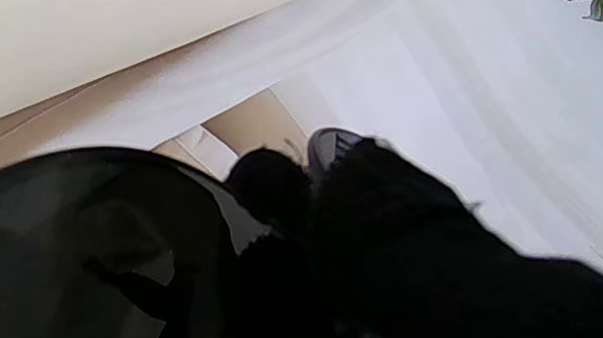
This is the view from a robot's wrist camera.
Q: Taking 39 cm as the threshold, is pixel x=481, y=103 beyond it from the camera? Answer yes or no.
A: yes
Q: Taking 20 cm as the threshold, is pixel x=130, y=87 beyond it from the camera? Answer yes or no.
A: yes
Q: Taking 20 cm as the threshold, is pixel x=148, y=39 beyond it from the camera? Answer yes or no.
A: yes
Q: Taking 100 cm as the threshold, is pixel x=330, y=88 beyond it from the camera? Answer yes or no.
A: no
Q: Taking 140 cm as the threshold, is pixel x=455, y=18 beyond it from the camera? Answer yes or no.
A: no
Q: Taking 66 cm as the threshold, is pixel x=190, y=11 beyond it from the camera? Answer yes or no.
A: no
